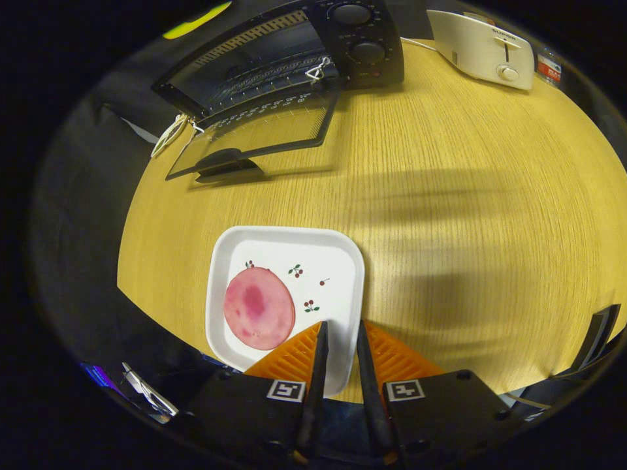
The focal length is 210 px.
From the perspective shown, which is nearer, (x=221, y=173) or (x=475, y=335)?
(x=475, y=335)

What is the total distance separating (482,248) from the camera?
0.120 m

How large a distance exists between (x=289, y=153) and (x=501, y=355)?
303 mm

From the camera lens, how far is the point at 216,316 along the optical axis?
0.183 meters

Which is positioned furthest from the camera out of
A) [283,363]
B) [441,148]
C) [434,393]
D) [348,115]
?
[348,115]

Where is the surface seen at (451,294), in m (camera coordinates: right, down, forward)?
(0.098, 0.049, 0.125)

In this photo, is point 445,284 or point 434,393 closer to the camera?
point 434,393

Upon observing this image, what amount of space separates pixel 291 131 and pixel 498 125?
0.231 m

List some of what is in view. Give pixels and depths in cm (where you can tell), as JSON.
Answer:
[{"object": "white square plate", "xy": [289, 251], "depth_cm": 18.1}, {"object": "white pop-up toaster", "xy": [484, 49]}, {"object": "wooden table", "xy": [478, 215], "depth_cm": 12.6}, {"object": "black toaster oven", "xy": [354, 39]}]

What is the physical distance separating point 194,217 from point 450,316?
1.058ft

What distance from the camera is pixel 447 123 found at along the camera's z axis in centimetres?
15.3

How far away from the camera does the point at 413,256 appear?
0.144 meters

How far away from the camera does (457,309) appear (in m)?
0.120

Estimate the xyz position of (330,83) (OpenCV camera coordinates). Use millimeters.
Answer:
(9, -190, 177)

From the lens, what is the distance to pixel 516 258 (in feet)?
0.343

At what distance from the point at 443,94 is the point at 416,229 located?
0.654 ft

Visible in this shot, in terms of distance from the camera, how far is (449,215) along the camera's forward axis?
0.137 m

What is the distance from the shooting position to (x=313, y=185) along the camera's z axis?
0.197m
